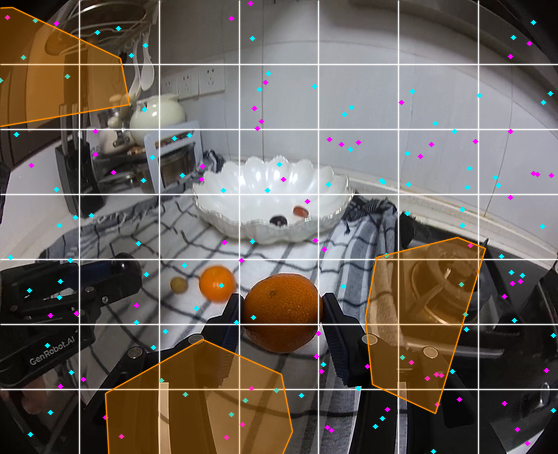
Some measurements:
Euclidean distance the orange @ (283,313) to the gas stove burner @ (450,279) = 25 cm
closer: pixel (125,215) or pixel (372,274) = pixel (372,274)
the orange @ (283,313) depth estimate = 10 cm
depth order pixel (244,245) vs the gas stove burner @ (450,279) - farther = pixel (244,245)
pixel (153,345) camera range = 19 cm
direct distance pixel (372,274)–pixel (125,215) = 50 cm
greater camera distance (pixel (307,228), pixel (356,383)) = pixel (307,228)
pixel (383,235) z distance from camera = 29 cm
